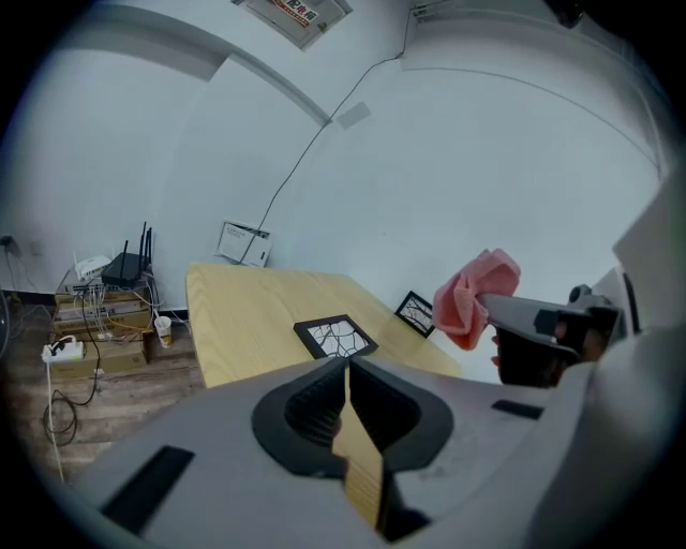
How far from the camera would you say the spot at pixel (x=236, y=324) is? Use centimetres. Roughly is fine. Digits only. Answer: 22
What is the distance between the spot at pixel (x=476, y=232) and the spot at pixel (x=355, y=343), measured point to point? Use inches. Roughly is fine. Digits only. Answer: 21
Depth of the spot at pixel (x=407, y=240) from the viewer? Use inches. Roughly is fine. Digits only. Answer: 24
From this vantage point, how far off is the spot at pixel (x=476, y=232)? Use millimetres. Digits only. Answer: 462
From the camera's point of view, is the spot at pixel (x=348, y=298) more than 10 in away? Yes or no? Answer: Yes
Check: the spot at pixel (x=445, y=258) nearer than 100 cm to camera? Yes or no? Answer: Yes
